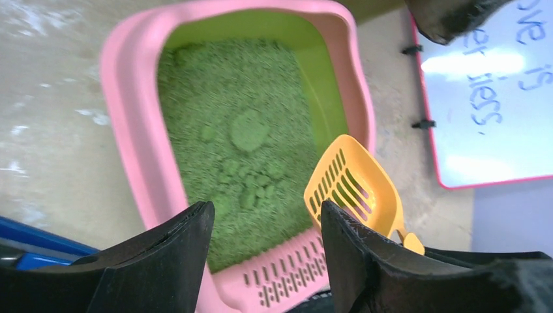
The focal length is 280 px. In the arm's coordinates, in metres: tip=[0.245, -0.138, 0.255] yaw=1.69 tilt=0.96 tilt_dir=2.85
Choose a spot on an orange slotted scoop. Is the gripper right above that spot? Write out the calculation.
Orange slotted scoop: pixel (350, 180)
Spot straight below the gripper: (184, 182)
Offset right in the picture ≈ 0.141 m
Offset up in the picture ≈ 0.005 m
Picture right, in the arm's axes = (cos(yaw), sin(yaw)) = (cos(1.69), sin(1.69)) = (-0.119, 0.993)
Picture up, in the arm's axes = (-sin(yaw), cos(yaw)) = (-0.993, -0.119)
Move = offset right × picture right + offset up × picture up = 0.141 × (-0.119, 0.993) + 0.005 × (-0.993, -0.119) = (-0.022, 0.139) m
New position = tip + move = (0.245, -0.138) + (-0.022, 0.139) = (0.223, 0.001) m
Length of the move = √((-0.022)² + 0.139²) = 0.141 m
Lined up (within 0.02 m)? 0.141 ≥ 0.02, so no
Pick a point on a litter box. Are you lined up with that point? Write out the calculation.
Litter box: pixel (263, 285)
Spot straight below the gripper: (184, 182)
Offset right in the picture ≈ 0.078 m
Offset up in the picture ≈ -0.117 m
Picture right, in the arm's axes = (cos(yaw), sin(yaw)) = (cos(1.69), sin(1.69)) = (-0.119, 0.993)
Picture up, in the arm's axes = (-sin(yaw), cos(yaw)) = (-0.993, -0.119)
Move = offset right × picture right + offset up × picture up = 0.078 × (-0.119, 0.993) + (-0.117) × (-0.993, -0.119) = (0.107, 0.091) m
New position = tip + move = (0.245, -0.138) + (0.107, 0.091) = (0.352, -0.047) m
Length of the move = √(0.107² + 0.091²) = 0.140 m
Lined up (within 0.02 m)? 0.140 ≥ 0.02, so no
